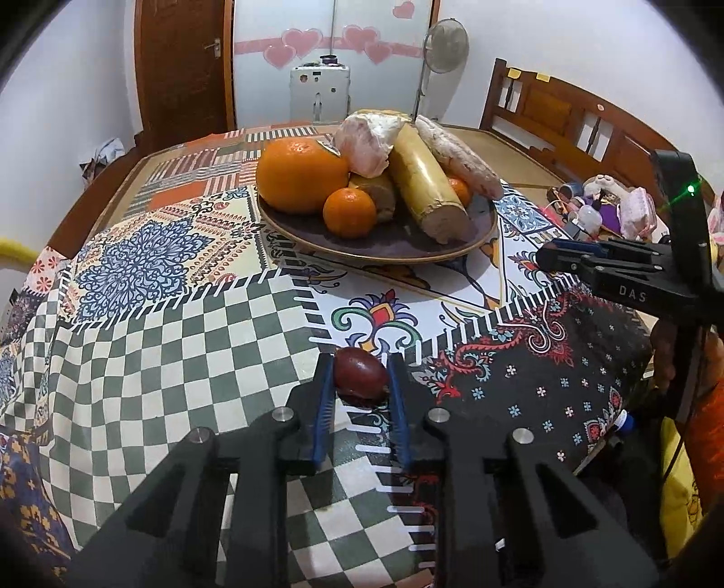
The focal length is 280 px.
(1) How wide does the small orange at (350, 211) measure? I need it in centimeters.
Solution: 3.3 cm
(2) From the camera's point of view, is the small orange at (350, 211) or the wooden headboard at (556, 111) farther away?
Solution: The wooden headboard
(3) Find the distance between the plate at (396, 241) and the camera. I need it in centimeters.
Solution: 18.6 cm
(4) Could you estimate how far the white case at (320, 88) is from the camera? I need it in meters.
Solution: 1.325 m
